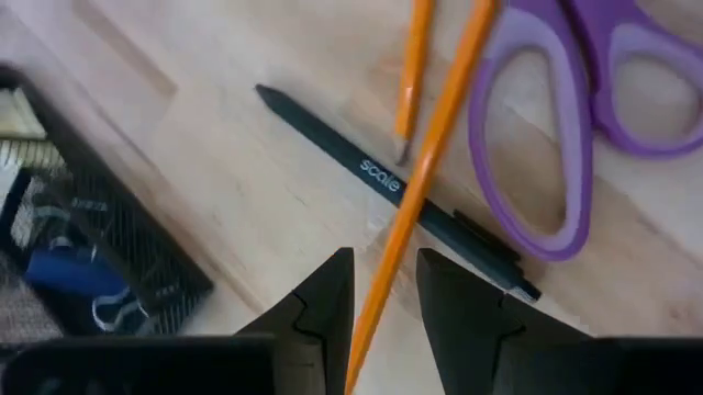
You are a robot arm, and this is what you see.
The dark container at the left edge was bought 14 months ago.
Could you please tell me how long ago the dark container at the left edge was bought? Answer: 14 months ago
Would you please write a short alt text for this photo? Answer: A gripper over a wooden surface with orange pencils, a black pen and purple-handled scissors.
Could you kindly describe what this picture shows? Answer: Black gripper fingers are positioned around a long orange pencil that crosses a black pen on a light wooden surface, with a shorter orange pencil, purple-handled scissors and a dark container of small items nearby.
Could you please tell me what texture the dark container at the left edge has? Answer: A mesh texture
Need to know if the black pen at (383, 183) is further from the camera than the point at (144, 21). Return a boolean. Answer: false
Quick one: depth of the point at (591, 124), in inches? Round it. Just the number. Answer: 5
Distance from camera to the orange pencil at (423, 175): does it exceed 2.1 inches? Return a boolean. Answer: true
